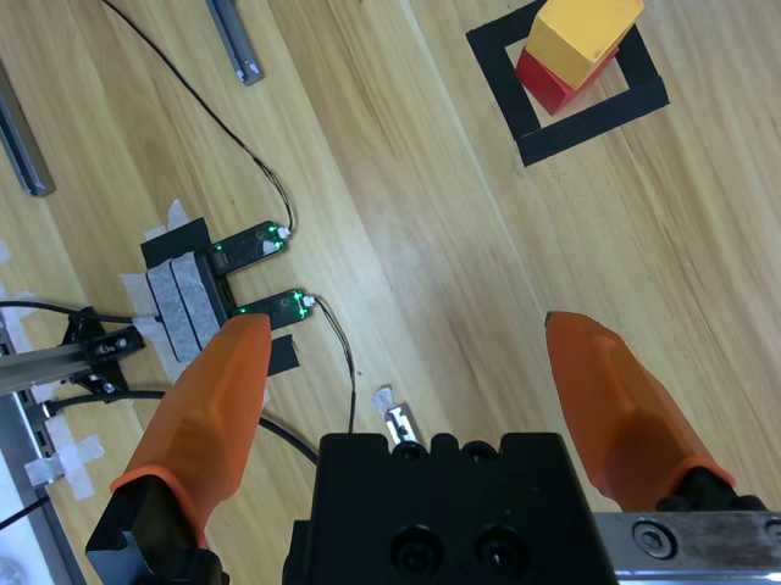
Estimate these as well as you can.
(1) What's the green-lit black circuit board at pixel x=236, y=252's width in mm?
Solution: Looks like 23 mm.
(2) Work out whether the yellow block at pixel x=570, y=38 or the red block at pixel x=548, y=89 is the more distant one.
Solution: It would be the red block.
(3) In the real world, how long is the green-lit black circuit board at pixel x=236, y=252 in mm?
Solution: 55 mm end to end.
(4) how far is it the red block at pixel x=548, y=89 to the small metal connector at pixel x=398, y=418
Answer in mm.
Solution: Just about 244 mm.
